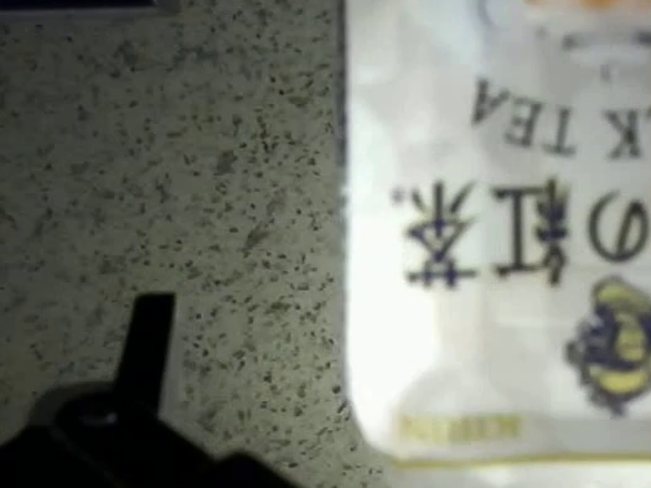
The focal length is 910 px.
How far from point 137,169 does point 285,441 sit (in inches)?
5.42

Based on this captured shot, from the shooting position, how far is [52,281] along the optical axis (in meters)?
0.398

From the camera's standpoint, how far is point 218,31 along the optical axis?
0.403 m

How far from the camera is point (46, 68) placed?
0.399 metres

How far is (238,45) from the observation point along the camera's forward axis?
403 mm

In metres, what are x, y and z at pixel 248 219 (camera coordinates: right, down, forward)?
(-0.034, -0.011, 0.402)

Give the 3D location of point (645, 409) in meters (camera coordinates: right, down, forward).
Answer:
(0.040, 0.021, 0.117)

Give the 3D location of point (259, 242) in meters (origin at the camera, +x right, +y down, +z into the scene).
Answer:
(-0.029, -0.001, 0.402)

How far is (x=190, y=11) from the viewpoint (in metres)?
0.403

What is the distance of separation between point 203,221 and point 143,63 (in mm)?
76

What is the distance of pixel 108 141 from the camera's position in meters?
0.400

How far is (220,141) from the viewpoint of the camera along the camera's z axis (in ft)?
1.318

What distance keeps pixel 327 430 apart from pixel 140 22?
0.200m

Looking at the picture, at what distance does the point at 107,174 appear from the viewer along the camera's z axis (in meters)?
0.399

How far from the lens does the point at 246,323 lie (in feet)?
1.315

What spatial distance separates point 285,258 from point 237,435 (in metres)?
0.081

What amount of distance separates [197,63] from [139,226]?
77 mm

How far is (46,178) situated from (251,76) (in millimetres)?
102
